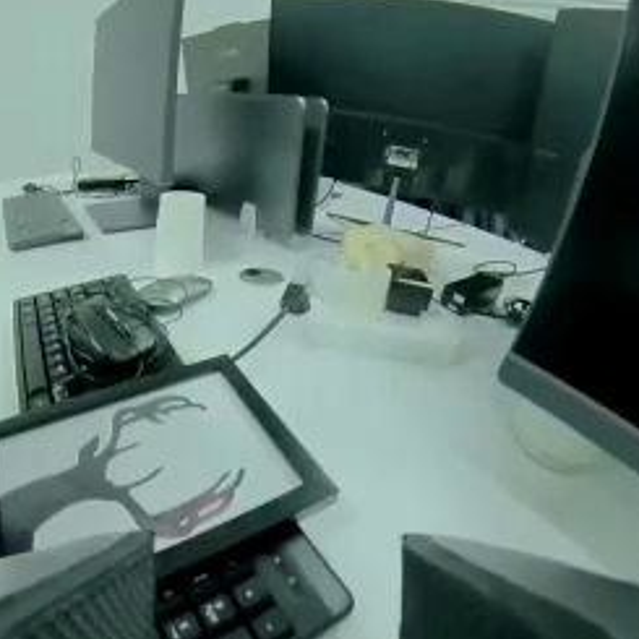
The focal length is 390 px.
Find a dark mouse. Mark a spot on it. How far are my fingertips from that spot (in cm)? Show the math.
Where the fingertips would meet: pixel (256, 517), depth ≈ 10.7 cm
Dark mouse: pixel (110, 340), depth ≈ 30.9 cm
Forward = object depth - fingertip depth = 30.9 - 10.7 = 20.2 cm
Right of the fingertips ≈ -13.2 cm
Down from the fingertips ≈ -4.7 cm
Total distance = √(forward² + right² + down²) = √(20.2² + (-13.2)² + (-4.7)²) = 24.6 cm
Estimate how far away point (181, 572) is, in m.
0.17
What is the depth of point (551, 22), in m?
0.48
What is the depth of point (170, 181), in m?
0.55
